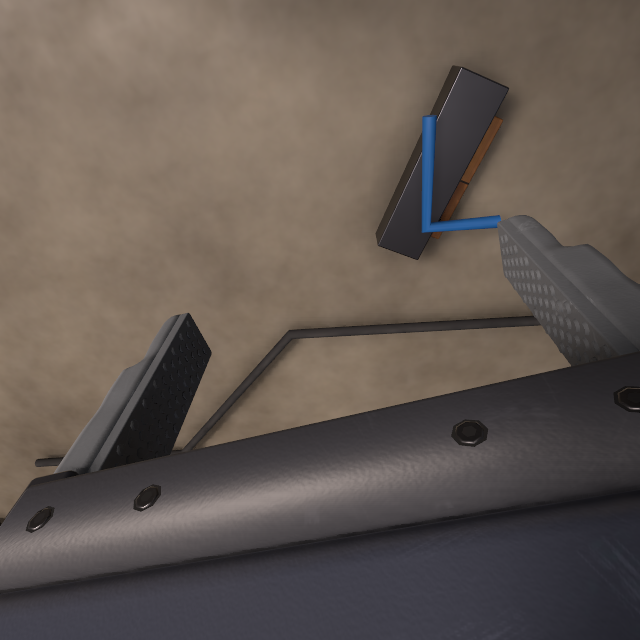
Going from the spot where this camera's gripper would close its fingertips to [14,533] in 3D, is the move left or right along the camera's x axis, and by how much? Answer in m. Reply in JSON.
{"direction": "left", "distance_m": 0.058}

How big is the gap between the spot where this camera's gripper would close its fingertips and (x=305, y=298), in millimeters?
521

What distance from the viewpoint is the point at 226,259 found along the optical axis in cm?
64.5

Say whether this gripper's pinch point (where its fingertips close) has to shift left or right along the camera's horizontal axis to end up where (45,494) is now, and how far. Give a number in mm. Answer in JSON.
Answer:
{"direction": "left", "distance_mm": 57}

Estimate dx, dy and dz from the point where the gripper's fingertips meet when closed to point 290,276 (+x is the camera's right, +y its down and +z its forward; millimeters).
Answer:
(-52, -56, 501)

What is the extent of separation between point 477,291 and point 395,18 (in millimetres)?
374

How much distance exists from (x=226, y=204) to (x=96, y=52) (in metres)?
0.22

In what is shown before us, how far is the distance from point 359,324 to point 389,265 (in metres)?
0.11

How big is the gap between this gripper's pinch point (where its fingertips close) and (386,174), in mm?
461

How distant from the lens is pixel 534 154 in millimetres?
552

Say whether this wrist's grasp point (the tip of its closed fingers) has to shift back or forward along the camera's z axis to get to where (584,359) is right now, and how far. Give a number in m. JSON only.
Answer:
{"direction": "back", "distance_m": 0.062}

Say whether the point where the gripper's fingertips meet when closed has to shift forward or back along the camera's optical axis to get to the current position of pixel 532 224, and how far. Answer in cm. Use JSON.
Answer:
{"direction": "back", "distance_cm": 2.7}

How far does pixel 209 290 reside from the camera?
67.4 centimetres

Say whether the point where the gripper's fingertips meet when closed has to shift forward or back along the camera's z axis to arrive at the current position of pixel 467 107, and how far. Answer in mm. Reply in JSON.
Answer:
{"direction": "forward", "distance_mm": 330}

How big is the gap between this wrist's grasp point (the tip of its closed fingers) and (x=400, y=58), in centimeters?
46.1

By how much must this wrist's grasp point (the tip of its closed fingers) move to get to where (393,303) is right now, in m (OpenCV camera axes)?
(0.107, -0.016, 0.519)

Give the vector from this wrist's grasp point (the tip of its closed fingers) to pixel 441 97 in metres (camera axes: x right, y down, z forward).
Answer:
(0.133, -0.248, 0.347)

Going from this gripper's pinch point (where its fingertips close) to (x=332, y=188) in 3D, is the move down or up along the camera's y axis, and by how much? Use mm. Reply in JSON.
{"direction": "up", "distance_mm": 167}

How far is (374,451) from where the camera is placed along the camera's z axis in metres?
0.06

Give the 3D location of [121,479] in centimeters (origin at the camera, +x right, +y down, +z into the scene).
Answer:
(-3.4, 2.7, 7.5)
